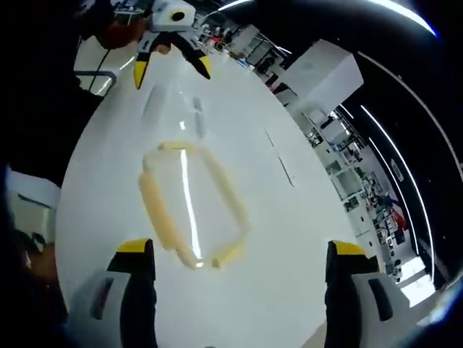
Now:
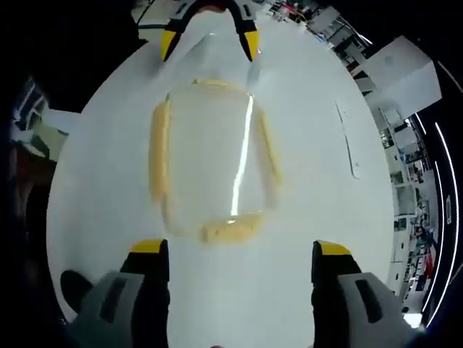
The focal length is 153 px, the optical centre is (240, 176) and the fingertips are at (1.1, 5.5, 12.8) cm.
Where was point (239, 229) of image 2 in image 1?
[231, 255]
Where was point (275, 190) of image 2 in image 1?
[245, 219]
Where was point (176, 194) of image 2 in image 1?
[187, 242]
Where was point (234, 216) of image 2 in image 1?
[225, 246]
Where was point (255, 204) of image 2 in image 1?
[235, 234]
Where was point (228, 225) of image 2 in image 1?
[224, 254]
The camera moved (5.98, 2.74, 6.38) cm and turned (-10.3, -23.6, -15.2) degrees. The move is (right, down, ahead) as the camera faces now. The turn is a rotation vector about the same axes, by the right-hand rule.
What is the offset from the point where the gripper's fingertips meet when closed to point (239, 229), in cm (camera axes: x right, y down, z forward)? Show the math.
Same point in image 1: (231, 255)
Lens distortion: too large to triangulate
Estimated depth ≈ 17.1 cm
Right of the camera ≈ -0.1 cm
Down from the camera ≈ 6.2 cm
Offset = (right, down, depth) - fingertips = (-0.1, 6.2, 17.1) - (1.1, 5.5, 12.8) = (-1.2, 0.7, 4.3) cm
Is that point where the fingertips would close? no
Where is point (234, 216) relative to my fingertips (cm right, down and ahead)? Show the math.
Same point in image 1: (225, 246)
Lens distortion: small
Without the rotation = (225, 246) rotated by (10.3, 23.6, 15.2) degrees = (274, 218)
Parallax in x = 274 - 234 = 40 px
Pixels from centre = 274 - 240 = 34 px
Depth = (focal length · move right - pixels from centre · move ahead) / parallax = (153 · 5.98 - 34 · 6.38) / 40 = (914.94 - 216.92) / 40 = 698.02 / 40 = 17.5 cm
Right of the camera = (x - centre x) · depth / focal length = (234 - 240) · 17.5 / 153 = -0.7 cm
Down from the camera = (y - centre y) · depth / focal length = (216 - 176) · 17.5 / 153 = 4.6 cm
Offset = (right, down, depth) - fingertips = (-0.7, 4.6, 17.5) - (1.1, 5.5, 12.8) = (-1.8, -0.9, 4.7) cm
Is that point where the fingertips would close? no
